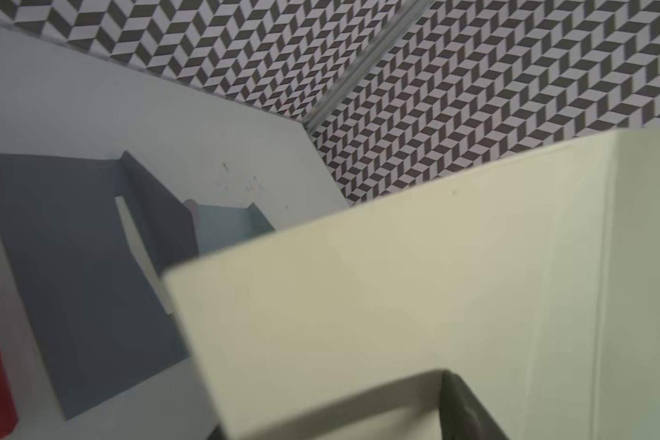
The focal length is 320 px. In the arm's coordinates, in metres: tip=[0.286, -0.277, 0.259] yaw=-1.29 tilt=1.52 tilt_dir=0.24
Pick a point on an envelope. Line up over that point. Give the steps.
Envelope: at (533, 274)
Going straight down, the gripper lands at: (340, 383)
Error right in the picture ≈ 0.025 m
Error up in the picture ≈ 0.017 m
Picture right, in the arm's axes = (cos(yaw), sin(yaw)) = (cos(-1.29), sin(-1.29)) = (0.277, -0.961)
Picture up, in the arm's axes = (-sin(yaw), cos(yaw)) = (0.961, 0.277)
Move = error right × picture right + error up × picture up = 0.025 × (0.277, -0.961) + 0.017 × (0.961, 0.277) = (0.023, -0.019) m
New position = tip + move = (0.286, -0.277) + (0.023, -0.019) = (0.309, -0.296) m
Length of the move = √(0.023² + (-0.019)²) = 0.030 m
Already lined up (within 0.02 m)? 0.030 ≥ 0.02, so no
